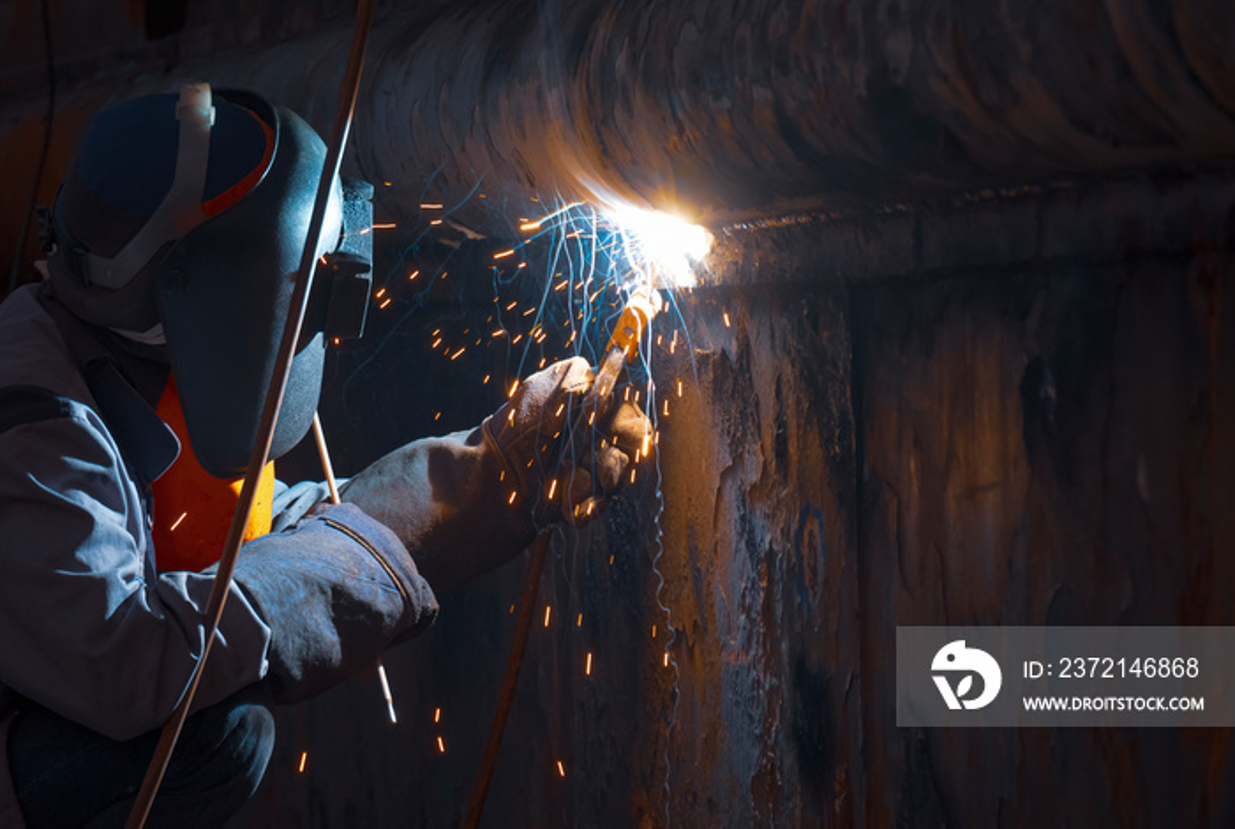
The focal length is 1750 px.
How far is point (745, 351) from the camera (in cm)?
143.0
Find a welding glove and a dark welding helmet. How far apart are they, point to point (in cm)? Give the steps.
Welding glove: at (494, 478), depth: about 163.4 cm
Dark welding helmet: at (210, 254), depth: about 142.4 cm
Offset in the image plane: about 28.8 cm
Depth offset = 163.4 - 142.4 = 21.0 cm
Distance = sqrt(offset in the image plane^2 + depth offset^2) = sqrt(28.8^2 + 21.0^2) = 35.6 cm
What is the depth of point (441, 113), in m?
1.576
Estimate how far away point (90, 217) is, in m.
1.404
